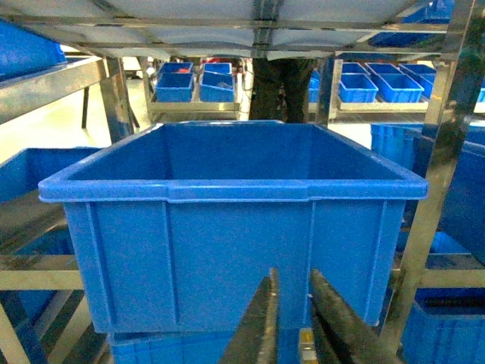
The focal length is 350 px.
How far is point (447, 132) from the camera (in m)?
0.412
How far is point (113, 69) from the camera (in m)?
0.997
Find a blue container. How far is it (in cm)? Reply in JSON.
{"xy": [237, 231], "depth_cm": 31.6}
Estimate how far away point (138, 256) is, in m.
0.322
